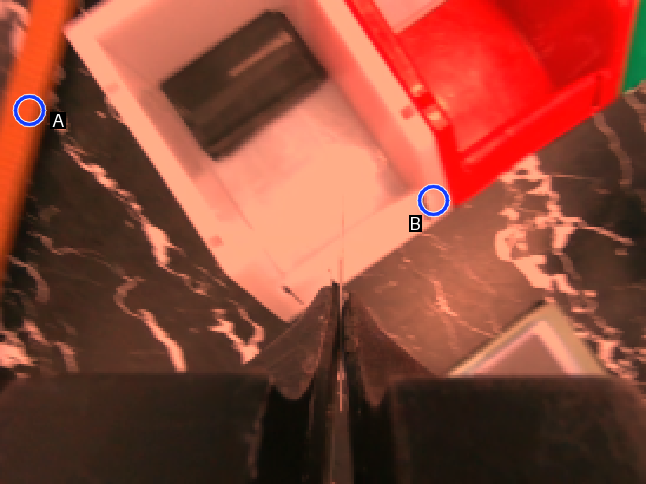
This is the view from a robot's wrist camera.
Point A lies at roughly 269 mm from the camera.
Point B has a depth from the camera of 239 mm.
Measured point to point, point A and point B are 245 mm apart.
